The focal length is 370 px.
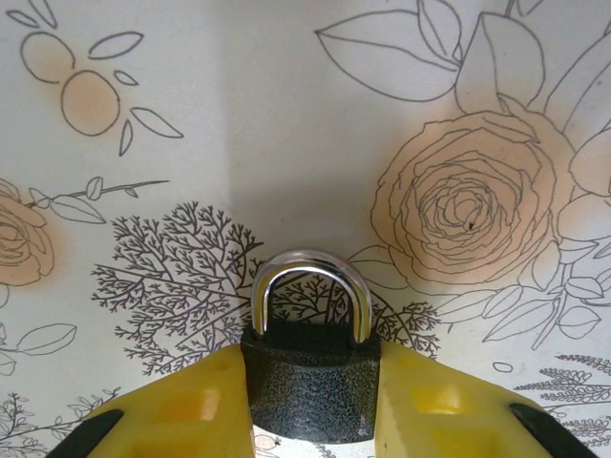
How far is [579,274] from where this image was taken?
3.21 inches

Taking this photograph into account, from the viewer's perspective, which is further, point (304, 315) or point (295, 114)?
point (304, 315)

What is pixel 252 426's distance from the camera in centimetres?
7.5

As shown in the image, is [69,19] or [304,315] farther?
[304,315]

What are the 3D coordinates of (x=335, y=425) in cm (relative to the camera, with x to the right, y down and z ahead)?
(0.6, 4.5, 8.6)

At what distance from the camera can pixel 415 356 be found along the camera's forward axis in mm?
82

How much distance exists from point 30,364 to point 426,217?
0.114m

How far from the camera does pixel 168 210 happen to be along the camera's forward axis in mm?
80

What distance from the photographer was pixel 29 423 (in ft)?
0.377

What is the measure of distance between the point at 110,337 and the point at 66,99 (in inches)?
2.36

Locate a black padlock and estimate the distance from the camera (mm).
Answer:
(310, 383), 82 mm

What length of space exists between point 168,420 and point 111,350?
4.0cm

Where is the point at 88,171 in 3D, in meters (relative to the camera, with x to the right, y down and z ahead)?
(-0.046, -0.012, 0.078)

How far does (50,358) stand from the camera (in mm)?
102

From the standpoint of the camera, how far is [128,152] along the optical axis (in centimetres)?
7.5

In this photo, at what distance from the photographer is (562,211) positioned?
7.6 centimetres
